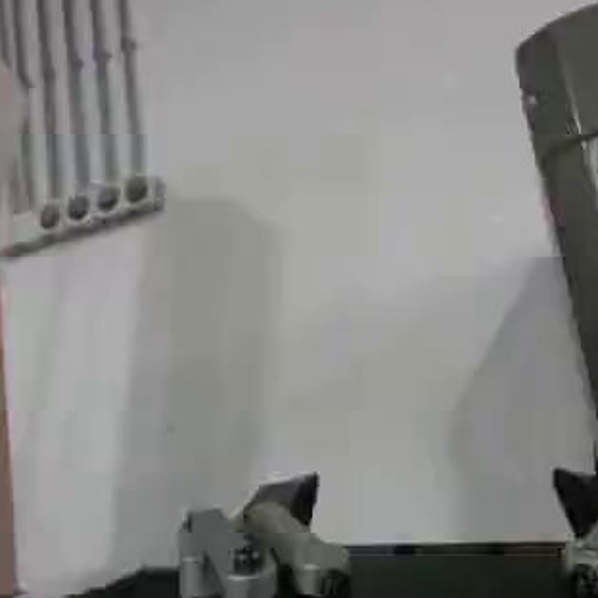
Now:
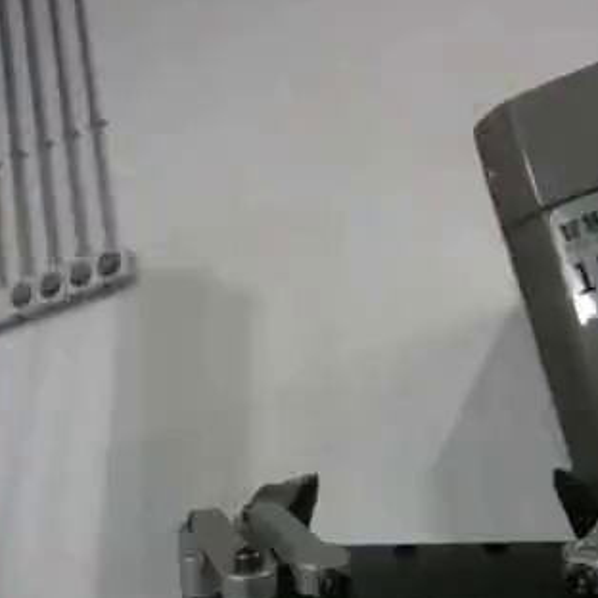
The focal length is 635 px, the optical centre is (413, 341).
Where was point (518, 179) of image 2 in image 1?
[559, 105]
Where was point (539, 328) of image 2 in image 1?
[570, 264]
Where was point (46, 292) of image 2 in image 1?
[75, 215]
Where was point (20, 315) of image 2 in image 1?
[48, 236]
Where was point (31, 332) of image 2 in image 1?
[59, 255]
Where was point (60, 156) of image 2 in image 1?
[90, 77]
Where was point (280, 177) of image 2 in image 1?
[312, 108]
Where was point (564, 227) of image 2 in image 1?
out of view
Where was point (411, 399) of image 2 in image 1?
[432, 342]
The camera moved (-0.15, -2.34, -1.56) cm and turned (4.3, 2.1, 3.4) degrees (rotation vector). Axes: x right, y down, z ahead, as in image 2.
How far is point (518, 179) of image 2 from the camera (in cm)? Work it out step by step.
In image 1: (559, 105)
Lens distortion: small
Without the rotation = (559, 105) rotated by (-4.3, -2.1, -3.4) degrees = (519, 152)
Shift in y = 152 − 179 = -27 px
Pixels from centre = 152 − 341 = -189 px
Depth = (focal length × move down − pixels from centre × move ahead) ÷ shift = (635 × (-2.34) − (-189) × (-1.56)) ÷ (-27) = (-1485.9 − 294.84) ÷ (-27) = -1780.74 ÷ (-27) = 66.0 cm
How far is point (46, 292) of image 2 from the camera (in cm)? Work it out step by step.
In image 1: (75, 215)
Lens distortion: small
Without the rotation = (75, 215) rotated by (-4.3, -2.1, -3.4) degrees = (43, 283)
Shift in y = 283 − 292 = -9 px, too small to triangulate
Depth by eye ≈ 168.6 cm
